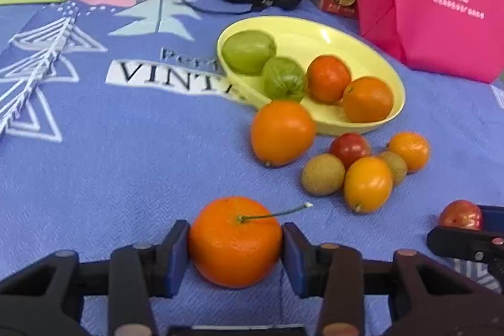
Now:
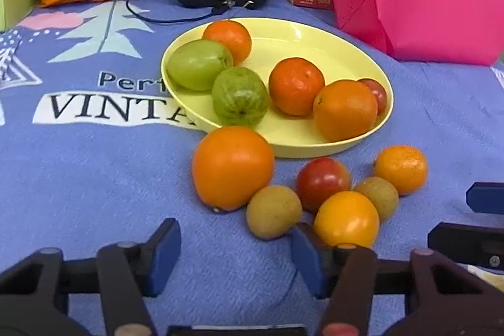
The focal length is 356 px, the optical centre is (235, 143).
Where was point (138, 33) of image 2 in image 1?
[188, 19]
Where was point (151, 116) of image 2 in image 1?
[209, 89]
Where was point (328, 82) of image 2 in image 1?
[355, 77]
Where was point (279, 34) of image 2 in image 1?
[312, 34]
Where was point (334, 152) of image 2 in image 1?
[358, 132]
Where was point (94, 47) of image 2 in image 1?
[151, 26]
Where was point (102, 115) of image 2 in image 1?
[168, 83]
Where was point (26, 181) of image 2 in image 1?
[106, 128]
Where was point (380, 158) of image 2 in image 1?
[393, 140]
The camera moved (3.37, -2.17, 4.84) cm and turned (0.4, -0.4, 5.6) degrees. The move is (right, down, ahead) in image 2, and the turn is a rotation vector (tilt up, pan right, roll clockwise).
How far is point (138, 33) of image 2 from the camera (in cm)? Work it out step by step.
In image 1: (188, 19)
Lens distortion: too large to triangulate
Depth ≈ 32.9 cm
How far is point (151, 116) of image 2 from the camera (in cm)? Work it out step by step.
In image 1: (209, 89)
Lens distortion: small
With the camera's turn undone = (209, 89) rotated by (-0.4, 0.4, -5.6) degrees = (207, 94)
Disparity in x = 207 - 151 = 56 px
Pixels from centre = 207 - 235 = -28 px
Depth = (focal length * move right - pixels from centre * move ahead) / disparity = (356 * 3.37 - (-28) * 4.84) / 56 = (1199.72 - (-135.52)) / 56 = 1335.24 / 56 = 23.8 cm
